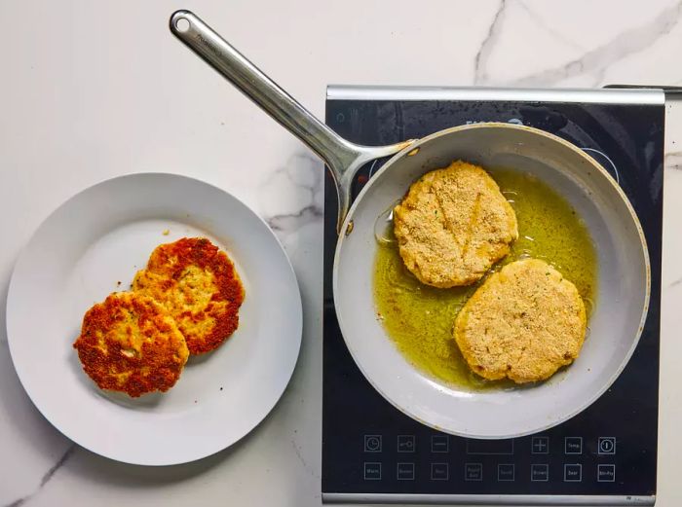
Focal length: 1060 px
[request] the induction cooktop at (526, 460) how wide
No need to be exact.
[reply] It measures about 29 centimeters.
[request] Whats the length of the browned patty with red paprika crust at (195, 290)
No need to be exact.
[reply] Best guess, 10 centimeters.
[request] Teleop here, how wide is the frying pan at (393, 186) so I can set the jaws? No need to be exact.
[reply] About 25 centimeters.
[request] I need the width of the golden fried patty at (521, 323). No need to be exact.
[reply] About 11 centimeters across.
